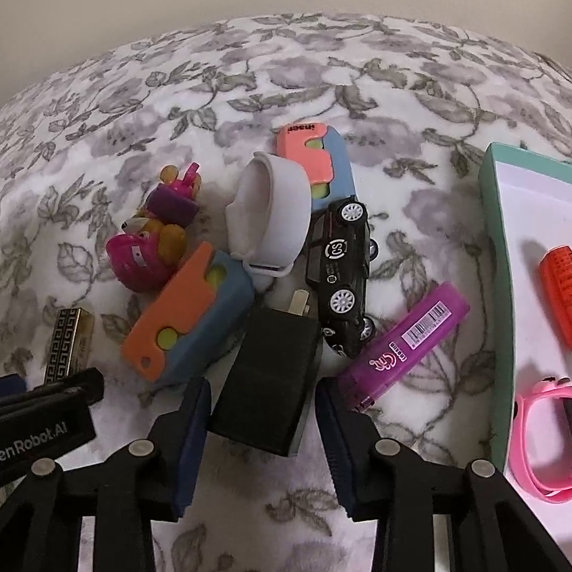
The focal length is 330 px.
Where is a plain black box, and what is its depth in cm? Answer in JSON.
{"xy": [262, 406], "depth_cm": 10.5}
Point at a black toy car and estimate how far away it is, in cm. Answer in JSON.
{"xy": [342, 248], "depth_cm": 13.3}
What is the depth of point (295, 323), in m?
0.117
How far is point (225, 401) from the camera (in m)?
0.108
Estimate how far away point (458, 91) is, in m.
0.200
